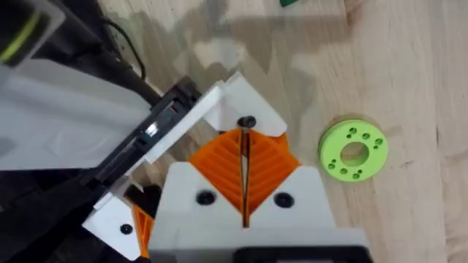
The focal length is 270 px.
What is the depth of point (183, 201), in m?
0.129
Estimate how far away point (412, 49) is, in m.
0.321
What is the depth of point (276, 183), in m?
0.142
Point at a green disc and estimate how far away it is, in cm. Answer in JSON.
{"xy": [353, 147], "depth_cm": 36.1}
